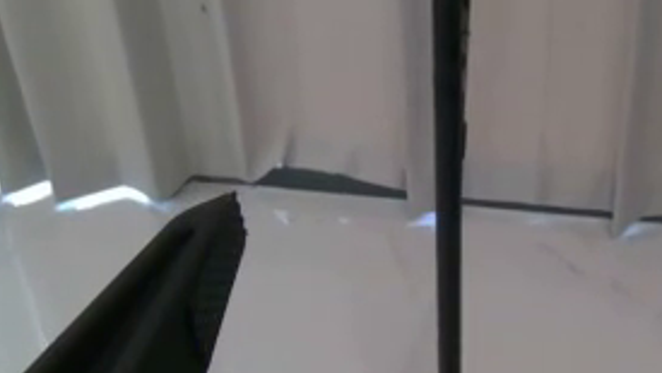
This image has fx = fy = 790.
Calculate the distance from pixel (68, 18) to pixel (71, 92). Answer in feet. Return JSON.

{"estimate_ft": 0.5}

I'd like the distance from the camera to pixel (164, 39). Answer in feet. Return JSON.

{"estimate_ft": 5.4}

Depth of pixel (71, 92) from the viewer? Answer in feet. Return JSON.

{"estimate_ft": 5.4}

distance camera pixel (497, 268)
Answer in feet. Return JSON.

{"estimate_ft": 4.6}

